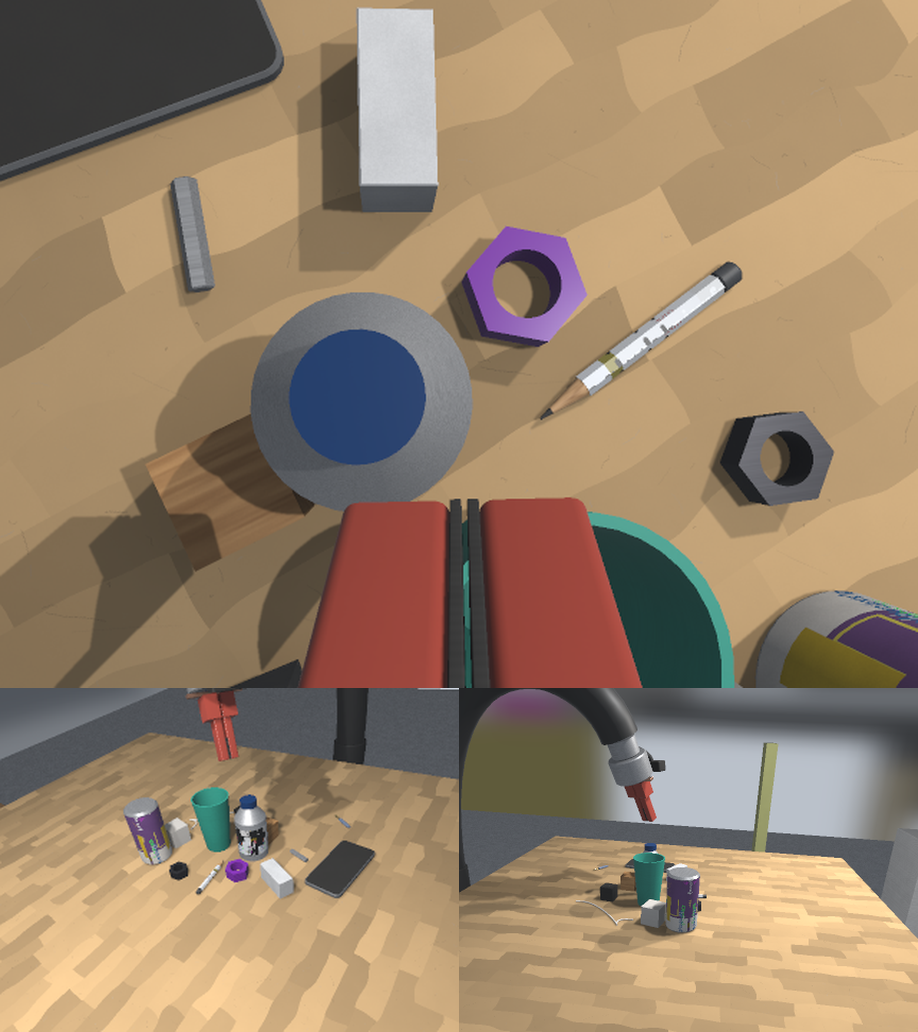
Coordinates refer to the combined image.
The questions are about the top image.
Q1. What is the distance between the camera and the pencil near x=648, y=336? [cm]
A1. 29.8 centimeters.

Q2. Tell me the distance from the camera to the bottle near x=361, y=400. [cm]
A2. 17.5 centimeters.

Q3. Work out how far point x=880, y=101 is from the camera's viewpoint. [cm]
A3. 32.6 centimeters.

Q4. is the camera less than 16 centimeters away from the block near x=225, y=493
A4. No.

Q5. Find the distance between point x=912, y=308 and the camera. [cm]
A5. 31.8 centimeters.

Q6. What distance is the phone near x=119, y=70 from the camera at? [cm]
A6. 29.0 centimeters.

